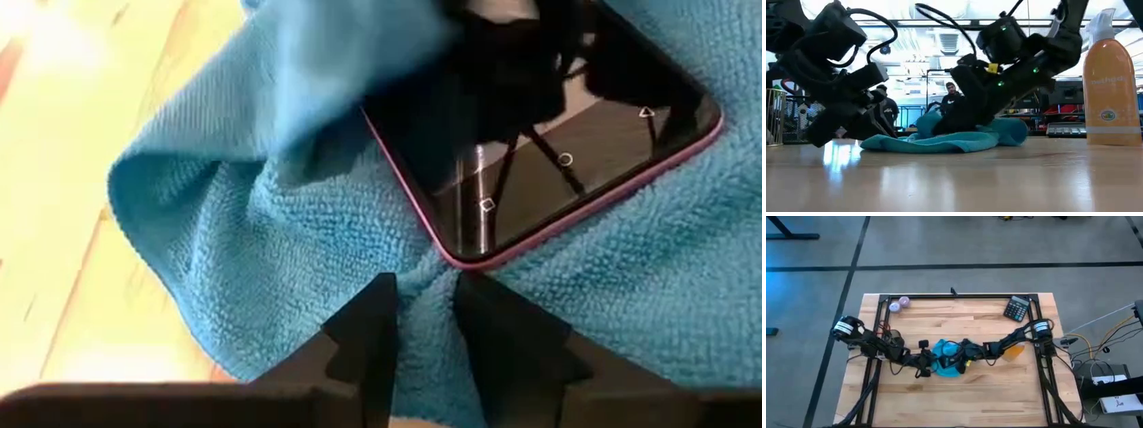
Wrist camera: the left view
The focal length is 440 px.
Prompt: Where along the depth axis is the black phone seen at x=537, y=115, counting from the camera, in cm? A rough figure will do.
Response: 11 centimetres

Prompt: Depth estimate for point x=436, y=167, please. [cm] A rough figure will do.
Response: 12 centimetres

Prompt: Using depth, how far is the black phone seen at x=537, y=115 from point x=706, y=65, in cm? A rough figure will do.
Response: 4 centimetres

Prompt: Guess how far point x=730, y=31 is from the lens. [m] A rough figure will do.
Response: 0.10 metres

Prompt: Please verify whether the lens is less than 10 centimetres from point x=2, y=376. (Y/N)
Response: N

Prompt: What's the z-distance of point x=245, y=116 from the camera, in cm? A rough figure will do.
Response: 13 centimetres

